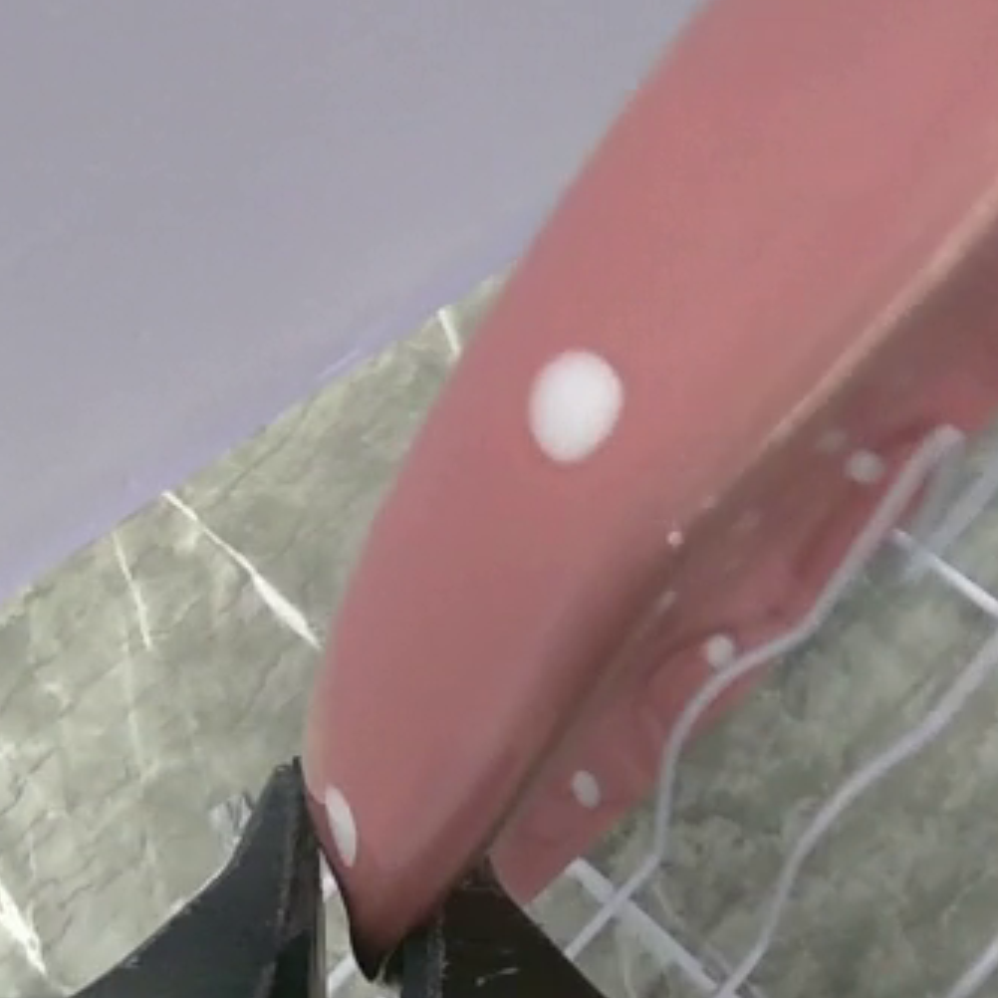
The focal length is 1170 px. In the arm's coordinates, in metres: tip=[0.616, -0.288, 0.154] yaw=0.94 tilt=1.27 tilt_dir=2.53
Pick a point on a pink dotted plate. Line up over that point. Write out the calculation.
Pink dotted plate: at (900, 156)
Spot straight below the gripper: (452, 959)
Error right in the image ~ 0.037 m
Error up in the image ~ 0.011 m
Image right, in the arm's axes = (cos(yaw), sin(yaw)) = (cos(0.94), sin(0.94)) = (0.590, 0.808)
Image up, in the arm's axes = (-sin(yaw), cos(yaw)) = (-0.808, 0.590)
Move = error right * image right + error up * image up = 0.037 * (0.590, 0.808) + 0.011 * (-0.808, 0.590) = (0.013, 0.036) m
Goal = tip + move = (0.616, -0.288) + (0.013, 0.036) = (0.629, -0.252) m
Distance to move = sqrt(0.013**2 + 0.036**2) = 0.038 m
Lined up to begin with (within 0.02 m)? 0.038 >= 0.02, so no
